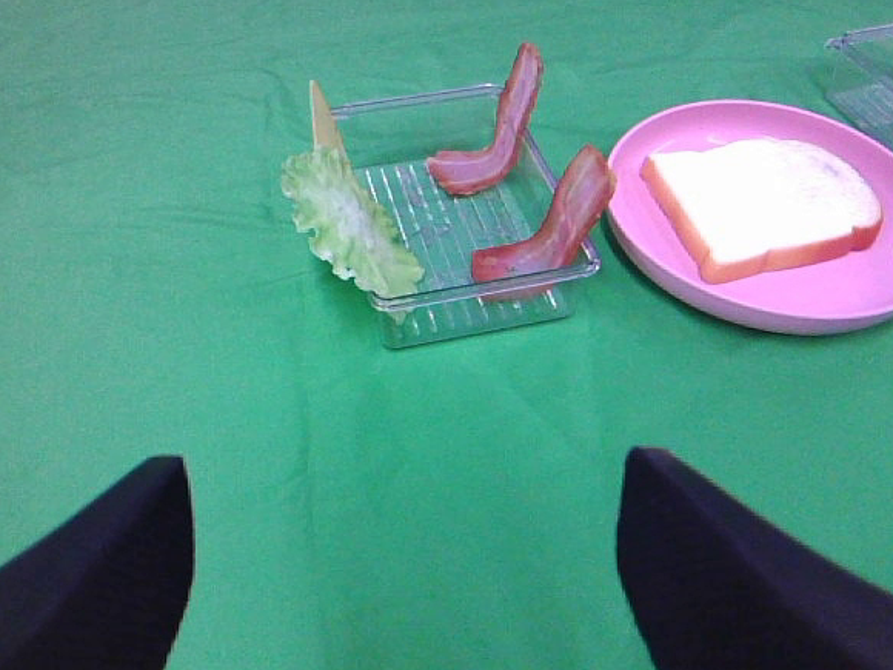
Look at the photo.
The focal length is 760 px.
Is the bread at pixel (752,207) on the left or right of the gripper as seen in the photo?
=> right
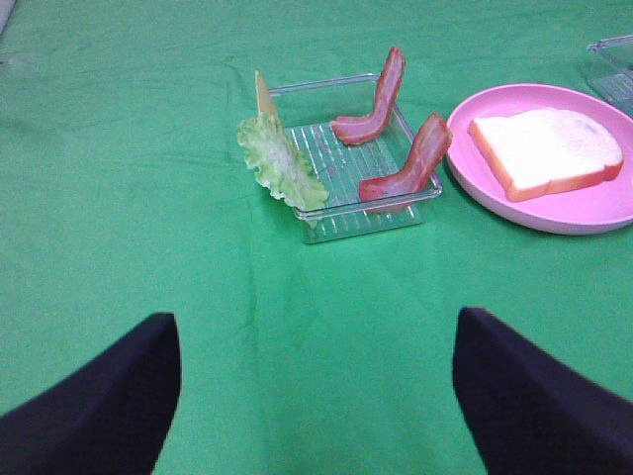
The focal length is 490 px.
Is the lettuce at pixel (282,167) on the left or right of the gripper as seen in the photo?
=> left
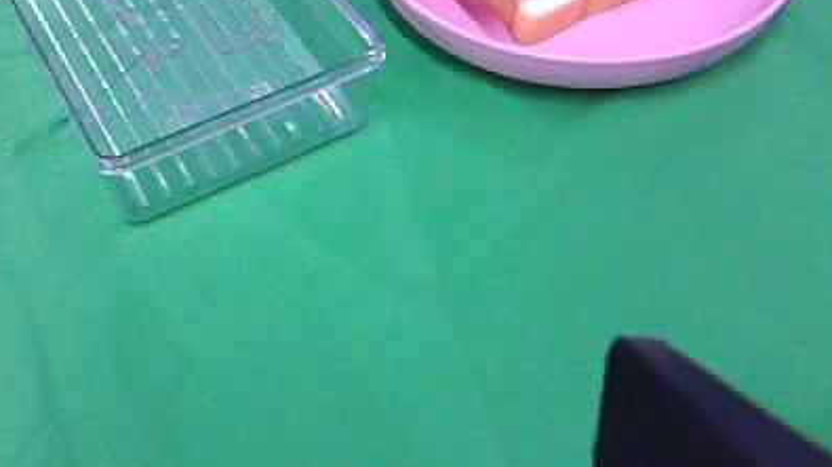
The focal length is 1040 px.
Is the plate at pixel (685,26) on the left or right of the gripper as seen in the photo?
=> right
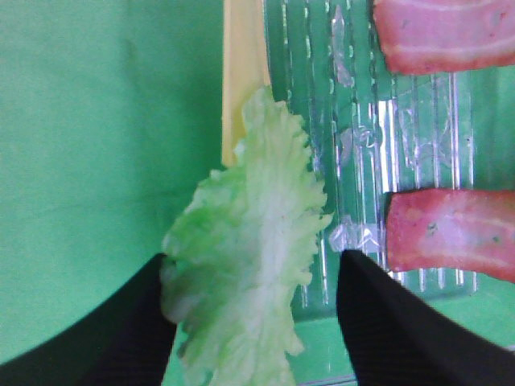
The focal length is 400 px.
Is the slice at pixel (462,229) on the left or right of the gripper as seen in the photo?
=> right
